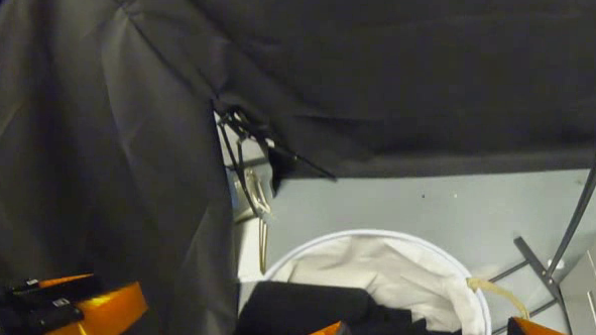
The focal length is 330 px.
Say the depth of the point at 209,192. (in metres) It's about 1.252 metres away.
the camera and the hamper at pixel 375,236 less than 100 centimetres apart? Yep
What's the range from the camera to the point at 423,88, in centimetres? About 83.9 centimetres from the camera.
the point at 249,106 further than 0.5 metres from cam Yep
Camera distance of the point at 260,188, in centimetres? The point at 260,188 sits about 141.7 centimetres away.
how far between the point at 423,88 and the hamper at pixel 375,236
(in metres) Straight line: 0.517 metres.
